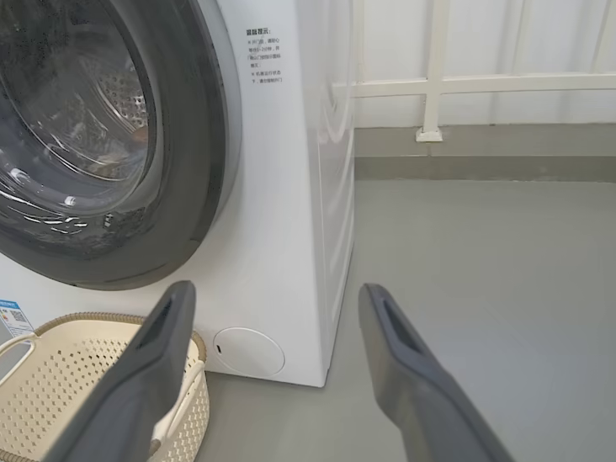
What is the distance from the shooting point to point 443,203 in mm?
1082

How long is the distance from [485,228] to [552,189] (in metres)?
0.266

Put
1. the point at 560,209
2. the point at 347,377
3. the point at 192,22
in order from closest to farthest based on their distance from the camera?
the point at 192,22 → the point at 347,377 → the point at 560,209

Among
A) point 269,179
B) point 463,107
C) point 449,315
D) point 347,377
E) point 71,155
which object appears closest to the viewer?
point 269,179

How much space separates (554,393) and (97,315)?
654mm

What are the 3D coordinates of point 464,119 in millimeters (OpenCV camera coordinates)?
(455, -326, 1256)

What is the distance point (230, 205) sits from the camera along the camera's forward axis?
1.466 ft

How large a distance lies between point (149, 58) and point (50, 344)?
0.457 m

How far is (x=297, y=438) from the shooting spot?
0.547 metres

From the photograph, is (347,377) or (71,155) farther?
(347,377)

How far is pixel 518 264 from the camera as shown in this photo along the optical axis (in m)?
0.850

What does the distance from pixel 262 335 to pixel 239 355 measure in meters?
0.061

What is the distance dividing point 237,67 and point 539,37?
1.025 m

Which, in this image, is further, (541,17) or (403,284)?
(541,17)

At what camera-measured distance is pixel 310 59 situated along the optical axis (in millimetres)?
390

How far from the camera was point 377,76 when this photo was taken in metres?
1.160

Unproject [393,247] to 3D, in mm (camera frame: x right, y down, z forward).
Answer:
(184, 38, 925)

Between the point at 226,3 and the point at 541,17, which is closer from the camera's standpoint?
the point at 226,3

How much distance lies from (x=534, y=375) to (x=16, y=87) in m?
0.810

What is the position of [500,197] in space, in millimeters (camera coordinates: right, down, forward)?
(481, -84, 1089)

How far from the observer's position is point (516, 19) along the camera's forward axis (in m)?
1.066

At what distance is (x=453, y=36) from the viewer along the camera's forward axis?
1.103 m

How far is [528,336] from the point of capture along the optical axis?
2.256 ft
